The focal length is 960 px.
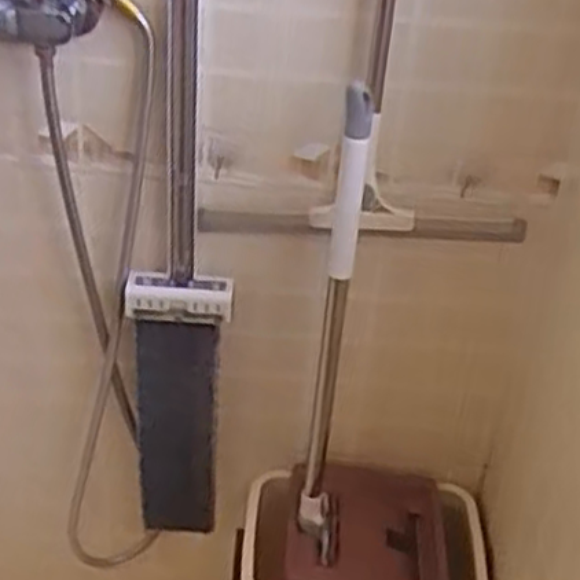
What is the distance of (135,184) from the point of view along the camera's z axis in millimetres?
1173

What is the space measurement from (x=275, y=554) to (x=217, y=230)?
1.469 feet

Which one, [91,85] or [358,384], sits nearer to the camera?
[91,85]

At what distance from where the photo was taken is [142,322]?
122.6 centimetres

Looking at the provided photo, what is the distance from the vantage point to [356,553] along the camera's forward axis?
1.28 metres

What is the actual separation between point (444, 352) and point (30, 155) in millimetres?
579

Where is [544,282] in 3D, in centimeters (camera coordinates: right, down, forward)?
(30.3, -0.9, 114.2)

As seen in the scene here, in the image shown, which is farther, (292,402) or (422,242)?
(292,402)

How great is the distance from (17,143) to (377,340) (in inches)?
20.83

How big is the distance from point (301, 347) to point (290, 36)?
15.99 inches

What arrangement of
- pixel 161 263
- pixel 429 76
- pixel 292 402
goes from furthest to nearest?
pixel 292 402 > pixel 161 263 > pixel 429 76

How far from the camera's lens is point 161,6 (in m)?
1.05

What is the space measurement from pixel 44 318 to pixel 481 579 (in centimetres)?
67.5

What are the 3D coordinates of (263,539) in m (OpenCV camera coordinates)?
(-0.037, 0.345, 1.323)

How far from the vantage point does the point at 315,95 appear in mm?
1105

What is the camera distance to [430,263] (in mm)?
1172

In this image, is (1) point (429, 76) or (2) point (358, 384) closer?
(1) point (429, 76)

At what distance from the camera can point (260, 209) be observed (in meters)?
1.17

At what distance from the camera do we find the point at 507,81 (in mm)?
1066

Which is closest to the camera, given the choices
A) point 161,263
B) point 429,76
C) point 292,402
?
point 429,76

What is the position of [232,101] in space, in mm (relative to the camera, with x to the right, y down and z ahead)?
(-68, -224, 1143)

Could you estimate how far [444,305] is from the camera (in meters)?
1.22

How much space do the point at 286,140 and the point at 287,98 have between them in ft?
0.17
